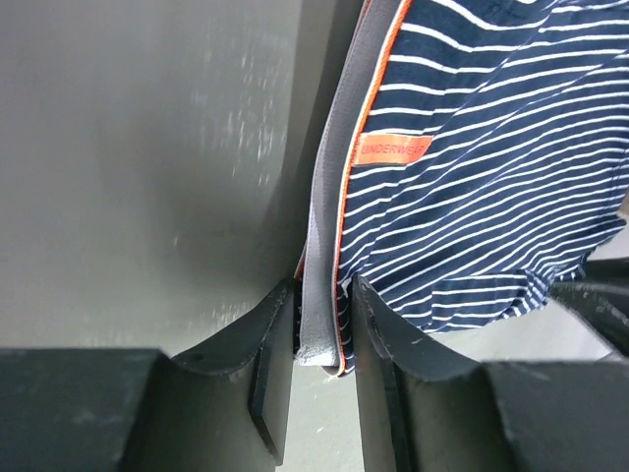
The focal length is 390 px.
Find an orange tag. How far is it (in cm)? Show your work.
Position in the image: (400, 149)
Endpoints: (392, 134), (392, 163)
Size in pixels = 163 - 134 = 29 px
True size ≈ 1.0 cm
Distance from the camera = focal length × true size / size in pixels = 390 × 1.0 / 29 = 13.4 cm
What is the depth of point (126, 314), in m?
0.12
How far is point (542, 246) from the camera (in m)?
0.23
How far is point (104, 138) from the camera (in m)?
0.09
